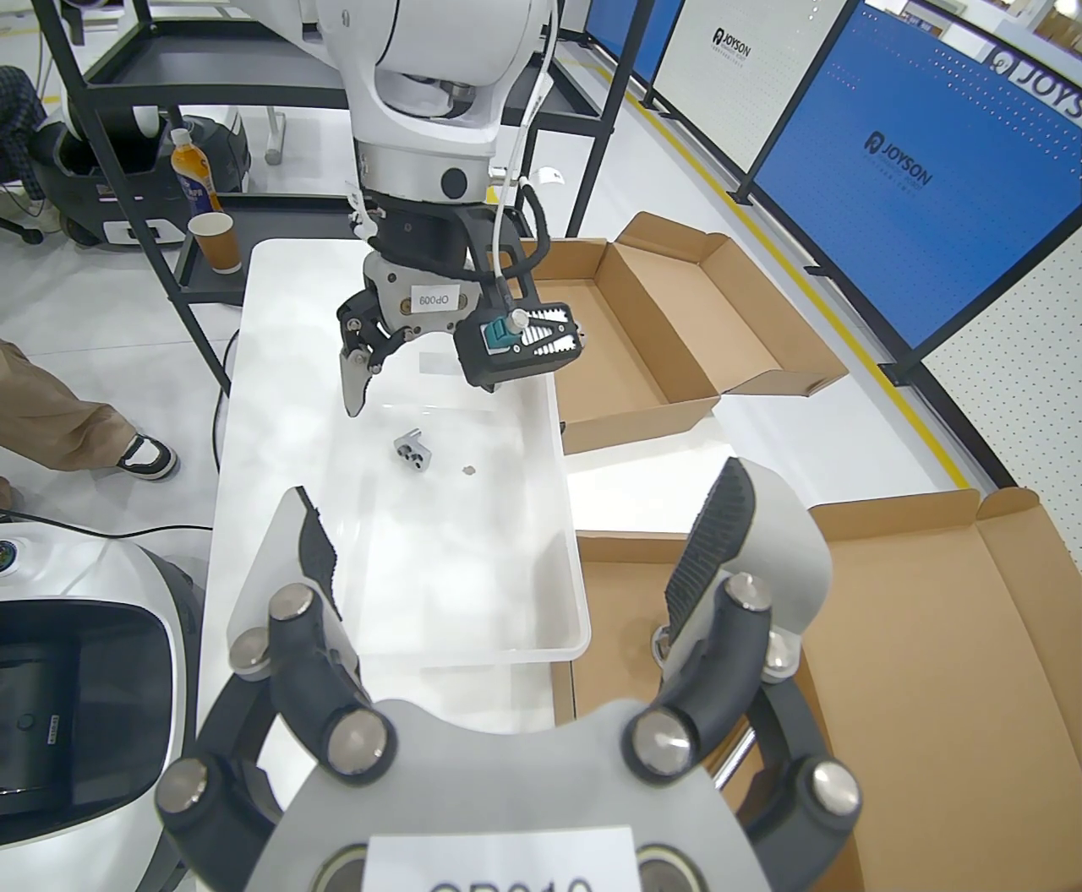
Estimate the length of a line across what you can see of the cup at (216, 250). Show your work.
Actual size ≈ 11.6 cm
Endpoints: (208, 213), (221, 273)
Apparent size = √((221 − 208)² + (273 − 213)²) = 61 px
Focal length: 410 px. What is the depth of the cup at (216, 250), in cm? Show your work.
Distance = focal length × actual size ÷ apparent size = 410 × 11.6 ÷ 61 = 78.0 cm
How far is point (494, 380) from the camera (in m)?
0.229
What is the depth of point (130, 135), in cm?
110.8
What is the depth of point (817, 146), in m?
1.863
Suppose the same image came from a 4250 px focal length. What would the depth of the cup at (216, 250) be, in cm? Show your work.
Distance = focal length × actual size ÷ apparent size = 4250 × 11.6 ÷ 61 = 808.2 cm
